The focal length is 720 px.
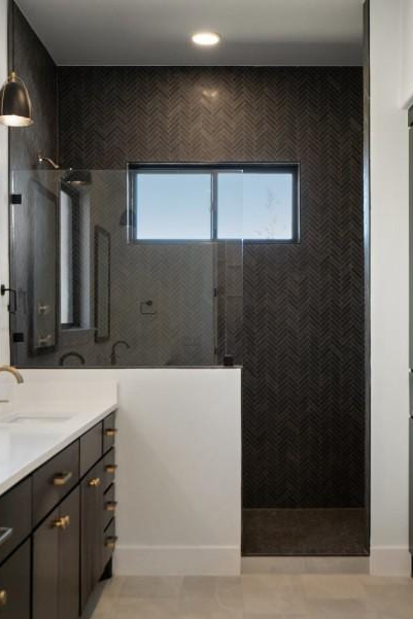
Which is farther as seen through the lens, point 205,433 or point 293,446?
point 293,446

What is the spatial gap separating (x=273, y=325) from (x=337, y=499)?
3.80 ft

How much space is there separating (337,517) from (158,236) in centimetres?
205

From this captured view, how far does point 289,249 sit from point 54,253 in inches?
63.9

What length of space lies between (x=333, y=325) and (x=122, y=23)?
7.12 ft

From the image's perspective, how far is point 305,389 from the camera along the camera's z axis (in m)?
4.55

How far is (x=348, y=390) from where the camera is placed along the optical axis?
4550 millimetres

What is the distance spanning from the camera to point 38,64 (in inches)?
160

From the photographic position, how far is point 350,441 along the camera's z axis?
453 cm

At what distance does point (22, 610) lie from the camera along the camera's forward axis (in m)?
1.89

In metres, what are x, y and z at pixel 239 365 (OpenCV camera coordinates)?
(0.16, 0.28, 3.60)

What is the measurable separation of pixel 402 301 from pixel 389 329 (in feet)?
0.49

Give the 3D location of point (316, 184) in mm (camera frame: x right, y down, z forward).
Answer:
(697, -789, 4579)

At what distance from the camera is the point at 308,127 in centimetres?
458

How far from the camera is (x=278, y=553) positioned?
3.61 meters

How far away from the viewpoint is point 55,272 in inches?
142

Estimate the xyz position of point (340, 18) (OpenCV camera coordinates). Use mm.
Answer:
(709, -1543, 3835)

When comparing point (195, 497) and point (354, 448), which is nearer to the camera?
point (195, 497)

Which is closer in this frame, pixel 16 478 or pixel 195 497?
pixel 16 478

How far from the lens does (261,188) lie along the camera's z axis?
4.66 metres

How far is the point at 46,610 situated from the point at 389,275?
223 centimetres

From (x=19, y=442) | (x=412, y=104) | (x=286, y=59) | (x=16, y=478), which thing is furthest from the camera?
(x=286, y=59)

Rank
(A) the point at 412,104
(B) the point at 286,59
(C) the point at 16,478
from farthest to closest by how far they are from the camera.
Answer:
(B) the point at 286,59
(A) the point at 412,104
(C) the point at 16,478
